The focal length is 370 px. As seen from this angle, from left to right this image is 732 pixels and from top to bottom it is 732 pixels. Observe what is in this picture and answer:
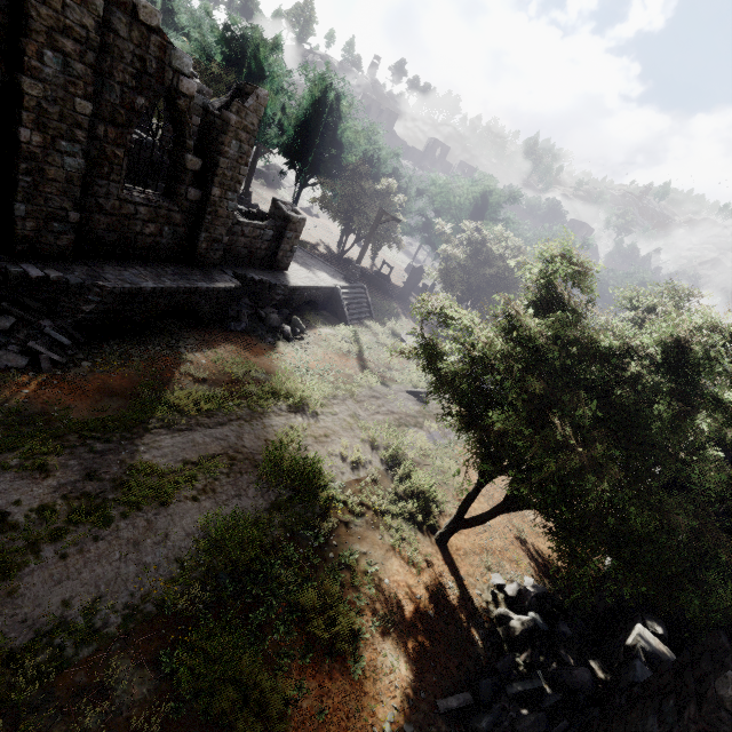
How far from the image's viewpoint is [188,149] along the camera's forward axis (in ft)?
38.2

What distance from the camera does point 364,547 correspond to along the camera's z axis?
8.38 m

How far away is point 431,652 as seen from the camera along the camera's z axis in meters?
6.99

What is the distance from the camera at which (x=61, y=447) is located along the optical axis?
6914 mm

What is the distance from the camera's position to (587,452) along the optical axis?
5.28 meters

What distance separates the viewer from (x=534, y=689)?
6.72 meters

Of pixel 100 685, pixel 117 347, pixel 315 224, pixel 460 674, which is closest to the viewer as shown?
pixel 100 685

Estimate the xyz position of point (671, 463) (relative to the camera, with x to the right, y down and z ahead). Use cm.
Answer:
(551, 176, 659)

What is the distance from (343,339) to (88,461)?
12406 millimetres

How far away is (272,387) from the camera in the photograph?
1205 cm

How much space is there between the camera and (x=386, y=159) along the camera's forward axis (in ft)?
119

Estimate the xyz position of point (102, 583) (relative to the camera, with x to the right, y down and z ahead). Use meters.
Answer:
(-3.89, 3.21, 5.40)

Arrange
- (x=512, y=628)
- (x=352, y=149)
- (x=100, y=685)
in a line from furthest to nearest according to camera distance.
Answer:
(x=352, y=149)
(x=512, y=628)
(x=100, y=685)

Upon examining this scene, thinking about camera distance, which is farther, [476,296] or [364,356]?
[476,296]

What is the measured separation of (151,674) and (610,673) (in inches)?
341

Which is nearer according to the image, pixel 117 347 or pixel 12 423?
pixel 12 423

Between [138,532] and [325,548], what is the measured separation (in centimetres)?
352

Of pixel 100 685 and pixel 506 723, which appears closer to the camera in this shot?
pixel 100 685

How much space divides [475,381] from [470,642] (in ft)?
17.7

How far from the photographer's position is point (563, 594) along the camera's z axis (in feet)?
33.6

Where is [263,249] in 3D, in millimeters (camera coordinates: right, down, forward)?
(-4803, -5447, 17172)

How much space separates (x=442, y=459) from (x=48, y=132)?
14.1 metres

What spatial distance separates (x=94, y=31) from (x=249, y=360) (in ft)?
29.1
